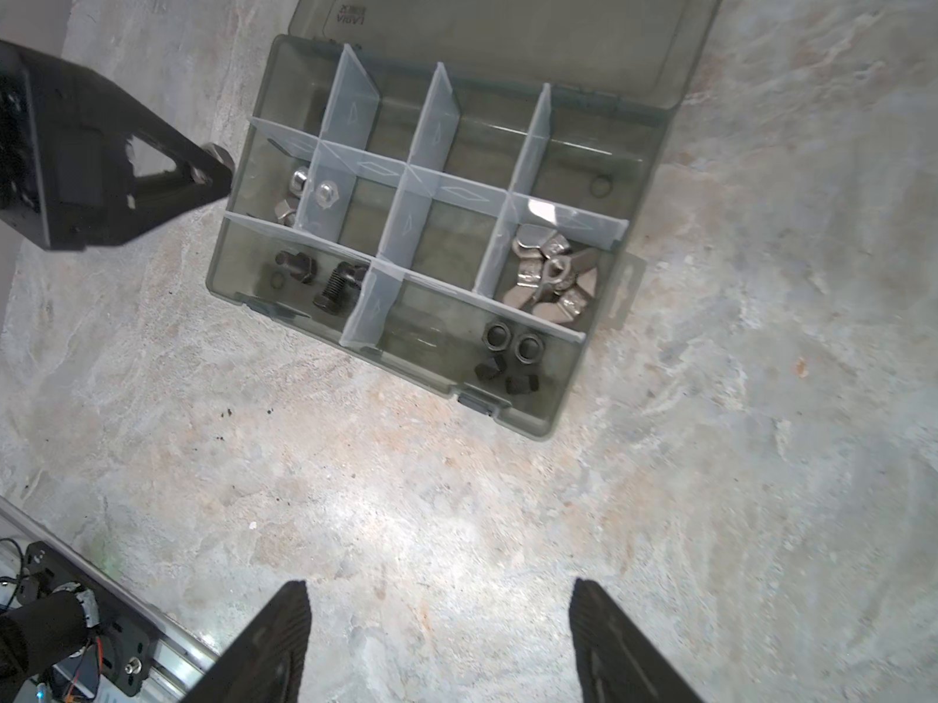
[request] To land on the lid near (623, 47), should the silver nut near (326, 194) move up or down on screen?
1: down
2: up
[reply] 2
[request] Keeping the lid near (623, 47) where it is, which way must the silver nut near (326, 194) be moved to reach it, right or left?
1: right
2: left
[reply] 1
[request] Is 44 centimeters forward too far, in the sense that the gripper's fingertips would go past the lid near (623, 47)?
1: Yes
2: No
[reply] 1
